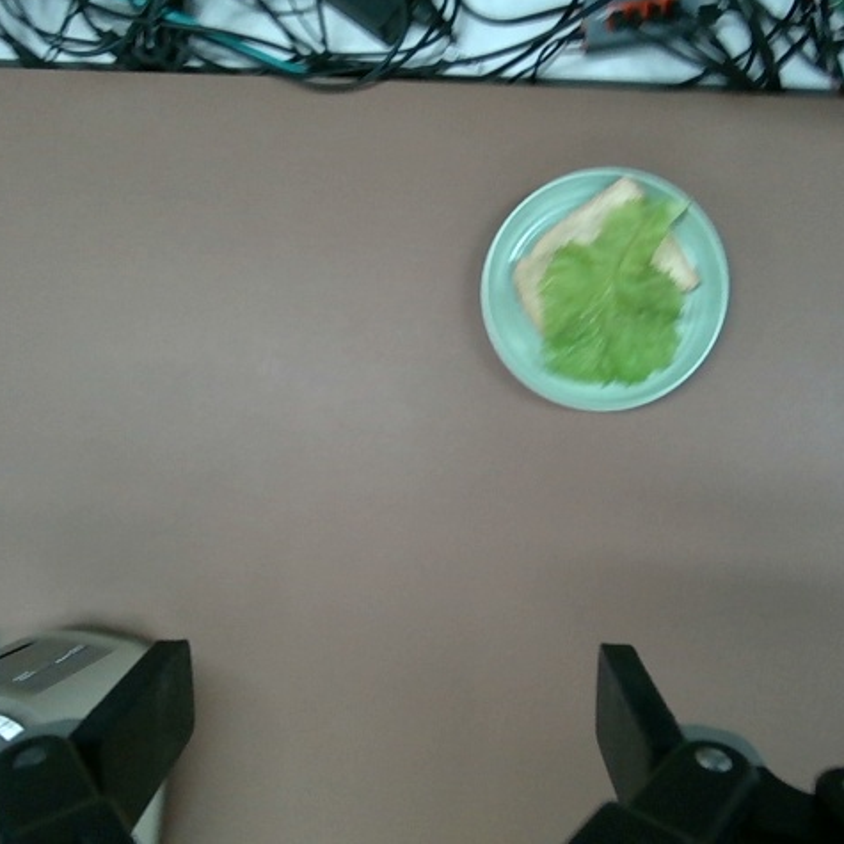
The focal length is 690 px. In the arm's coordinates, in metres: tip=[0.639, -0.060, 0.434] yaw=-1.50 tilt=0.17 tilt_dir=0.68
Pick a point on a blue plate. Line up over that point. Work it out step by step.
Blue plate: at (512, 333)
Spot straight below the gripper: (476, 522)
Gap right in the image ≈ 0.035 m
Gap up in the image ≈ 0.159 m
Image right, in the arm's axes = (cos(yaw), sin(yaw)) = (cos(-1.50), sin(-1.50)) = (0.071, -0.997)
Image up, in the arm's axes = (-sin(yaw), cos(yaw)) = (0.997, 0.071)
Move = gap right × image right + gap up × image up = 0.035 × (0.071, -0.997) + 0.159 × (0.997, 0.071) = (0.161, -0.024) m
Goal = tip + move = (0.639, -0.060) + (0.161, -0.024) = (0.800, -0.084) m
Distance to move = √(0.161² + (-0.024)²) = 0.163 m
Lined up before the move (within 0.02 m)? 0.163 ≥ 0.02, so no
